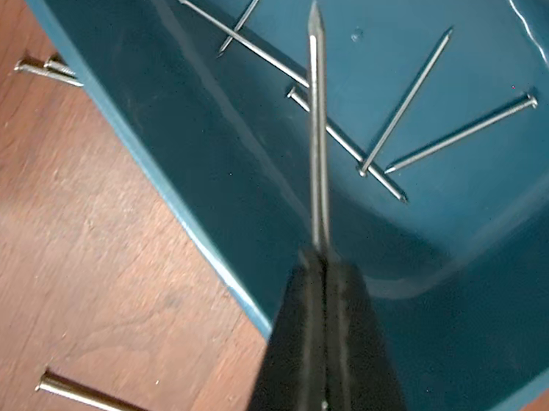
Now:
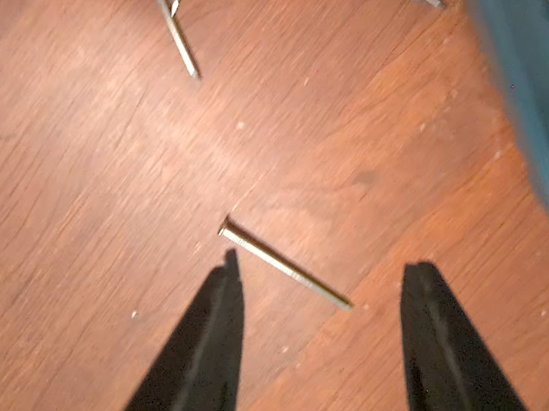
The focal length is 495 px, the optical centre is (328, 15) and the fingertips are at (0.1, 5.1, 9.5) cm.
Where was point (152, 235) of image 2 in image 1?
out of view
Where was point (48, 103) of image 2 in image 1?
out of view
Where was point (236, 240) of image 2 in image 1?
[59, 391]
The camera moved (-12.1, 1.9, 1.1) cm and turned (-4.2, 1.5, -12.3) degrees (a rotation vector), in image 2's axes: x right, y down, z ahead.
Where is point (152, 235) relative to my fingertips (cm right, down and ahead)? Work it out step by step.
In image 1: out of view, so can't triangulate
Depth ≈ 22.9 cm
Right of the camera ≈ -8.1 cm
Down from the camera ≈ 9.5 cm
Offset = (right, down, depth) - fingertips = (-8.1, 9.5, 22.9) - (0.1, 5.1, 9.5) = (-8.2, 4.4, 13.4) cm
Would closing now pinch that exact spot? no
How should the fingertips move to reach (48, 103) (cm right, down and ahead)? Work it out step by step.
In image 1: out of view, so can't triangulate
Depth ≈ 21.6 cm
Right of the camera ≈ -12.2 cm
Down from the camera ≈ 3.6 cm
Offset = (right, down, depth) - fingertips = (-12.2, 3.6, 21.6) - (0.1, 5.1, 9.5) = (-12.3, -1.5, 12.1) cm
Would closing now pinch that exact spot? no
